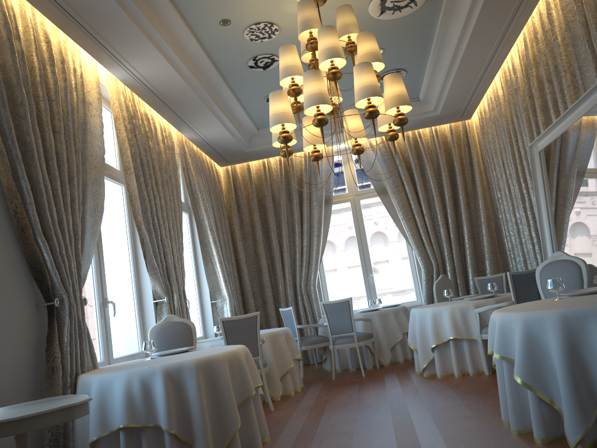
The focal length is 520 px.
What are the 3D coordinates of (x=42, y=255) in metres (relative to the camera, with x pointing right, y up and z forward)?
(-2.07, -0.26, 4.18)

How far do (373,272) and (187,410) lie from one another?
42.7 ft

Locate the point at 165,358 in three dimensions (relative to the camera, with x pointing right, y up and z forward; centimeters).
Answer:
(-116, -117, 449)

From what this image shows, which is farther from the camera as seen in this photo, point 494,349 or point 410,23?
point 410,23

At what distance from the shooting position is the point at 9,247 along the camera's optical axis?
13.3 feet

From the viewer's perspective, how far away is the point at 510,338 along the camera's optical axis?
3633 mm

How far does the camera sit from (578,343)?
320 centimetres

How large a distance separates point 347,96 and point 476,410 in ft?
18.1

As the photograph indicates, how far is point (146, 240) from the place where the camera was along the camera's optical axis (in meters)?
6.26

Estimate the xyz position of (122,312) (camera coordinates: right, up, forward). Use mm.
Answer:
(-2239, -1125, 6586)

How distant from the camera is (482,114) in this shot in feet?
30.6

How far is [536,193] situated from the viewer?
6419mm

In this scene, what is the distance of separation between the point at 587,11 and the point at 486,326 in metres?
3.39

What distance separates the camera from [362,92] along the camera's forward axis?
4.52 meters

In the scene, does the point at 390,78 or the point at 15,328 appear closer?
the point at 15,328

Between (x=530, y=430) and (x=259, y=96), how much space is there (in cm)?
592

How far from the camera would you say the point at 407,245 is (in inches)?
398

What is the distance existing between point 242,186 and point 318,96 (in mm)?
6154

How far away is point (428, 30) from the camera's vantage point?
6695 millimetres

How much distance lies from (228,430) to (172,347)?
6.03 ft

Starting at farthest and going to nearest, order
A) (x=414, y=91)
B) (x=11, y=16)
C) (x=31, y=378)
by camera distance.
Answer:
(x=414, y=91) → (x=11, y=16) → (x=31, y=378)

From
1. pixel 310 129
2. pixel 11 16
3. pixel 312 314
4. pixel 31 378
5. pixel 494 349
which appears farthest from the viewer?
pixel 312 314

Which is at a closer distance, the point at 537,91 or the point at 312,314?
the point at 537,91
